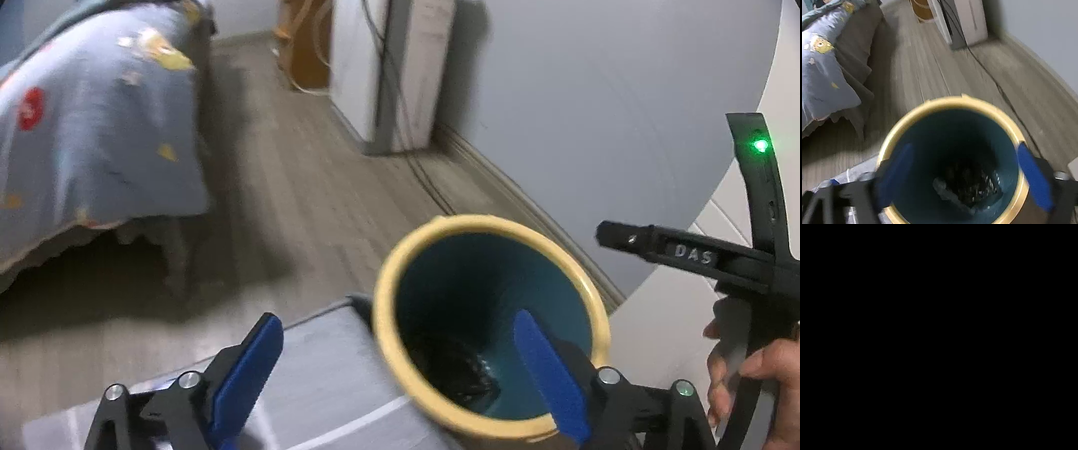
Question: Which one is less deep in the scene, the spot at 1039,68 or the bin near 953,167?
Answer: The bin near 953,167.

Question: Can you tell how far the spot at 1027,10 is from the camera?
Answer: 42.9 cm.

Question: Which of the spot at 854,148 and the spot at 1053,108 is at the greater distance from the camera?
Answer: The spot at 854,148.

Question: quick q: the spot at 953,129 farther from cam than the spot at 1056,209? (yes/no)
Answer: Yes.

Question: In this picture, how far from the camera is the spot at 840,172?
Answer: 64.5 cm.

